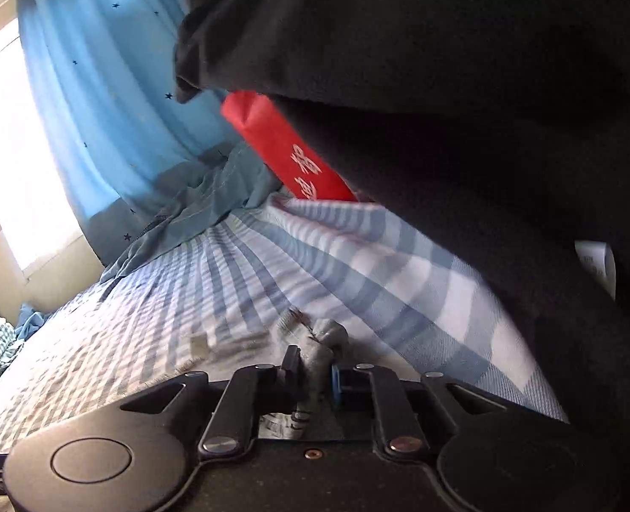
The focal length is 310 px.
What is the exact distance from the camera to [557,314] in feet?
0.315

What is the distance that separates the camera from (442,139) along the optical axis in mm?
128

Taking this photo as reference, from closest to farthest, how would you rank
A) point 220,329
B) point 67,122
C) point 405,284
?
point 405,284 < point 220,329 < point 67,122

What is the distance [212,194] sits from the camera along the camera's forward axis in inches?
45.79

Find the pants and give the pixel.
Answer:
(325, 340)

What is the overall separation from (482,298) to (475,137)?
7.8 centimetres

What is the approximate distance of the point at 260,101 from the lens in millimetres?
366

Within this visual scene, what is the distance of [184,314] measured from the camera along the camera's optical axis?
1.220 ft

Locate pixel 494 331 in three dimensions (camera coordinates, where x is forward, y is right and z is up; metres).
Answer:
(0.128, 0.084, -0.034)

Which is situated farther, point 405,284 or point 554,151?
point 405,284

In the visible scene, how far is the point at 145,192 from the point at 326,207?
47.14 inches

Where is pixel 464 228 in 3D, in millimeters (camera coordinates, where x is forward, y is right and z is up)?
(135, 69, 13)

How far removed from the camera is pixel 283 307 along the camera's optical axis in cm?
27.9

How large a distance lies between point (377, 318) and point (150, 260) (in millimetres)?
972

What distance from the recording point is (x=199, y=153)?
1338 mm

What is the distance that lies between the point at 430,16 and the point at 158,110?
1.482 metres

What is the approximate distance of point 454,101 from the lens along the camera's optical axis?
10.5 centimetres

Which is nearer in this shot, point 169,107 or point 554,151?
point 554,151
